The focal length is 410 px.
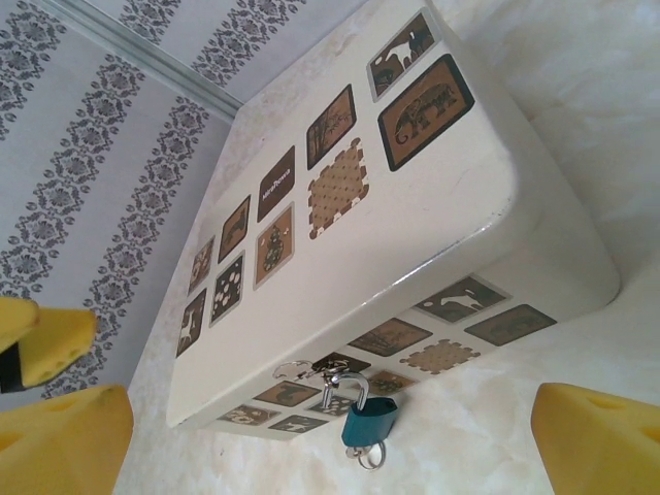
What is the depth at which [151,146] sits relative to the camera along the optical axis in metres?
0.759

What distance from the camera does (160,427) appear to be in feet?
1.559

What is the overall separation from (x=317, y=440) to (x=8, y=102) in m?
0.724

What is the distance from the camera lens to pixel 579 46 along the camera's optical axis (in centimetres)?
21.6

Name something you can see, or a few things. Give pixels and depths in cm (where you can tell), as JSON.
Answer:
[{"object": "ring", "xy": [372, 454]}, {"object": "tiny blue padlock", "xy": [368, 421], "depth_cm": 20.3}]

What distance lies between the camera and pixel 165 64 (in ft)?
2.486

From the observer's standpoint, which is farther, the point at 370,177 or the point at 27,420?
the point at 370,177

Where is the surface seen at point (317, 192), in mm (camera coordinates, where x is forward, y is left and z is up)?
(199, 6, 29)

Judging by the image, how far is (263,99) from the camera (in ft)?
2.230

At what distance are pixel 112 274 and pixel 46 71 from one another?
13.97 inches

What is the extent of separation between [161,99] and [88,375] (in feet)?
1.700

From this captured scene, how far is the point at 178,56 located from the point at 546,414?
84.2 cm

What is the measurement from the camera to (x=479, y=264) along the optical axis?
12.6 cm

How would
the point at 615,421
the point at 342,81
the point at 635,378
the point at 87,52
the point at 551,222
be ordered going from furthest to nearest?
the point at 87,52
the point at 342,81
the point at 635,378
the point at 551,222
the point at 615,421

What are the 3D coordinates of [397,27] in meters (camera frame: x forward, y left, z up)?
(0.202, -0.034, 0.112)

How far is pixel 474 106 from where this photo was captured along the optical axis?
0.134 m

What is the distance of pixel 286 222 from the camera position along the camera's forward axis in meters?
0.214

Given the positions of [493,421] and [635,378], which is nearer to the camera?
[635,378]
